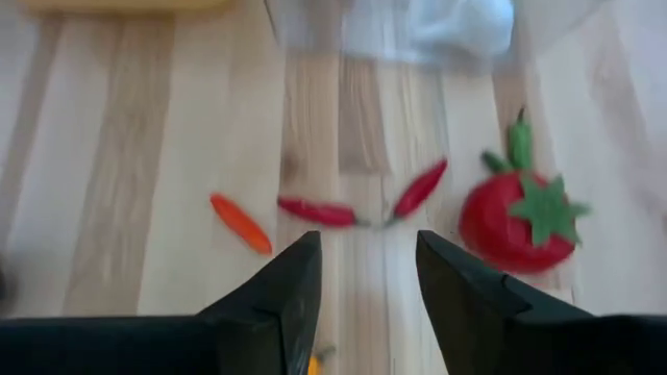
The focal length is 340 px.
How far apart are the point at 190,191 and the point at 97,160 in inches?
2.80

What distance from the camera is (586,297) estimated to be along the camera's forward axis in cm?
24.1

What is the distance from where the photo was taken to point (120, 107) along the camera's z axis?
254mm

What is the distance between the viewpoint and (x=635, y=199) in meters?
0.265

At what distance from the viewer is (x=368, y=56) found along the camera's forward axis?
0.930ft

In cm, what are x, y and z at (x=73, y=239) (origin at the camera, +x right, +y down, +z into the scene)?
(-17.8, 3.3, 22.6)

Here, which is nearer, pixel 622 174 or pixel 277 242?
pixel 277 242

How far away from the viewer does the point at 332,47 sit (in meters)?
0.283

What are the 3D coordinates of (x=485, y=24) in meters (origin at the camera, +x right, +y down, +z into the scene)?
(0.107, -0.119, 0.243)

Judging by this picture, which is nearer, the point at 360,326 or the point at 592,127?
the point at 360,326

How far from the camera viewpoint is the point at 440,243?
0.311ft

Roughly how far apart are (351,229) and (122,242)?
0.157 meters

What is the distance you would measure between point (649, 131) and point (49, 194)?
1.544ft

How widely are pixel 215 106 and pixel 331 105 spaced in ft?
0.296

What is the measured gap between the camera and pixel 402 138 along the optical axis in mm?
265

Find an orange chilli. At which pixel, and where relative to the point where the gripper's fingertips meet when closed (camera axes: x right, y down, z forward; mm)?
(240, 224), offset (-76, 5, 119)

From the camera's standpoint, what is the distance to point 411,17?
29.8 cm

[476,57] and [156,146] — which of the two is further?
[476,57]

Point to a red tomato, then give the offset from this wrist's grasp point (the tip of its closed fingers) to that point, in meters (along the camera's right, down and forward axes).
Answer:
[515, 222], offset (0.091, 0.000, 0.083)
